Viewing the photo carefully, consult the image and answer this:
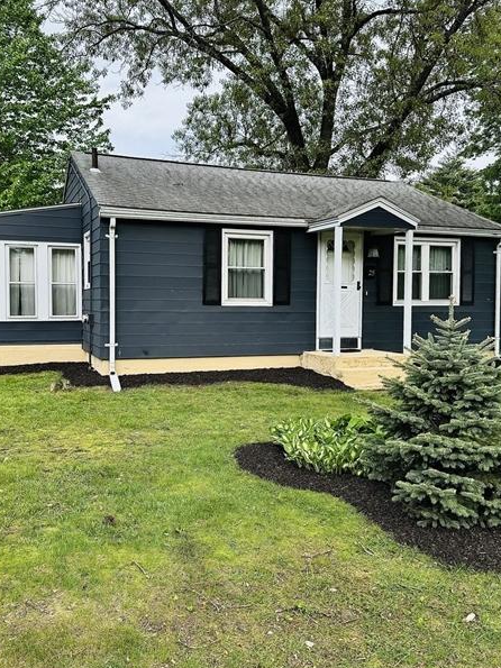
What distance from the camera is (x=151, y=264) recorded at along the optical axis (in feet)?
29.6

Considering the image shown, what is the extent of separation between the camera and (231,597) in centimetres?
270

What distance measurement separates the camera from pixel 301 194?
11321 millimetres

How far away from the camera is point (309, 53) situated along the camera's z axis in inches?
739

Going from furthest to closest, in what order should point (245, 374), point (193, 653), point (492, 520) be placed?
point (245, 374)
point (492, 520)
point (193, 653)

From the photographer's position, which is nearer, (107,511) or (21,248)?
(107,511)

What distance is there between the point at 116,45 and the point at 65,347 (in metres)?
14.0

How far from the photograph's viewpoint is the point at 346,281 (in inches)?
409

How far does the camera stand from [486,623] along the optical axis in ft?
8.44

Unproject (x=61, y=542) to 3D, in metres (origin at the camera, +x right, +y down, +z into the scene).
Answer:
(-1.10, 1.21, 3.18)

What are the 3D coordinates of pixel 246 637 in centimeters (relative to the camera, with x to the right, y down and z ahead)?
(-2, 130, 241)

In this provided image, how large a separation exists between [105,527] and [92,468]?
1.19m

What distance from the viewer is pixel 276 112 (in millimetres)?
19917

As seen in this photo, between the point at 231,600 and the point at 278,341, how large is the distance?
294 inches

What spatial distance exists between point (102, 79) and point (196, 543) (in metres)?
21.3

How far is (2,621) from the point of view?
244 cm

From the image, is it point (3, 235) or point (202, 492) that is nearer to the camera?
point (202, 492)

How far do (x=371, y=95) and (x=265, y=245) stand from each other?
12.8 meters

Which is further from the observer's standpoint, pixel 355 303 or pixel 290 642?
pixel 355 303

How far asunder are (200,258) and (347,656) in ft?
25.0

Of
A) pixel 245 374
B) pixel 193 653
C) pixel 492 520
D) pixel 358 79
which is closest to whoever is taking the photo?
pixel 193 653

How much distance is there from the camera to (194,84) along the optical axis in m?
20.8

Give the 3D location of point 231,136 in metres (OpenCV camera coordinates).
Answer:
(-0.73, -7.72, 21.41)
